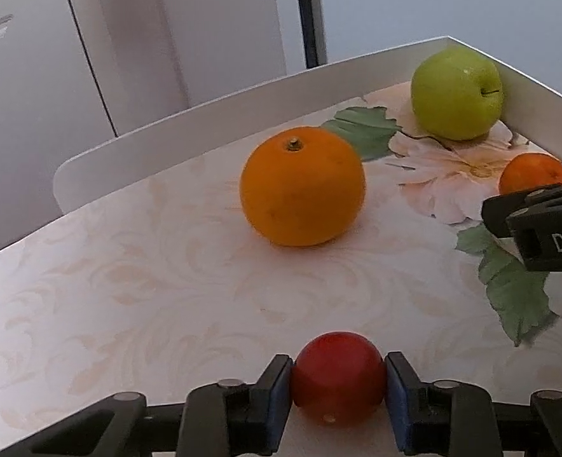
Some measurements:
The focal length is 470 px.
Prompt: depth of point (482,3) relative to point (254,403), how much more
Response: From the camera, point (482,3) is more distant than point (254,403) by 0.268 m.

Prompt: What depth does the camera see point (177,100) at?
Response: In this image, the depth of point (177,100) is roughly 1.157 m.

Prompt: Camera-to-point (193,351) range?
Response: The camera sees point (193,351) at a depth of 0.187 m.

